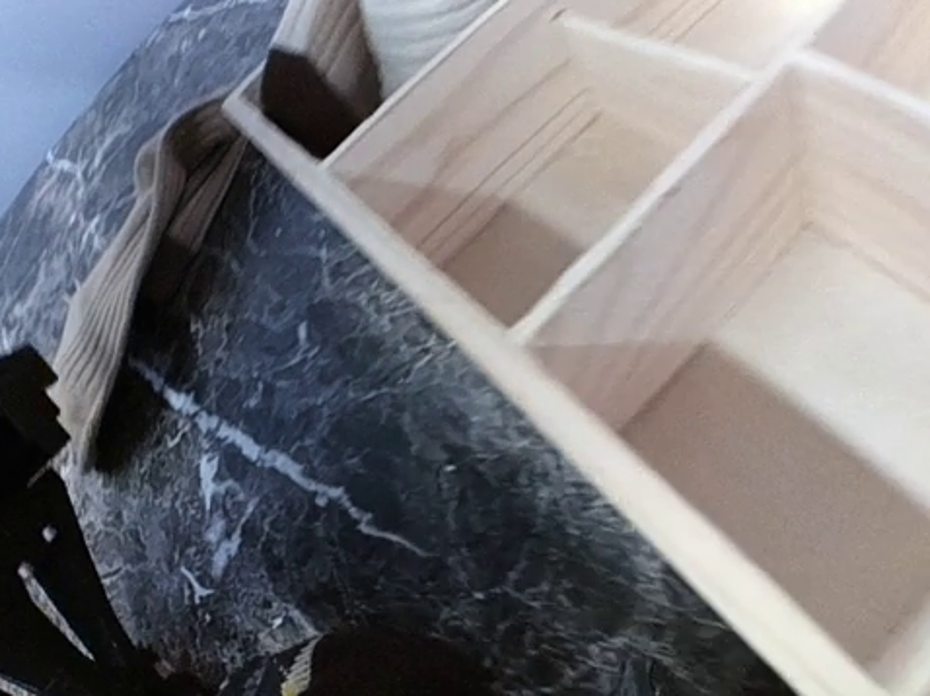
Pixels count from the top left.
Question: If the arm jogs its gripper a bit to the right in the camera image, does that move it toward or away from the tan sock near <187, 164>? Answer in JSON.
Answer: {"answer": "away from"}

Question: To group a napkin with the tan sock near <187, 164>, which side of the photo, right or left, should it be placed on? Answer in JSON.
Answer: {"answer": "left"}

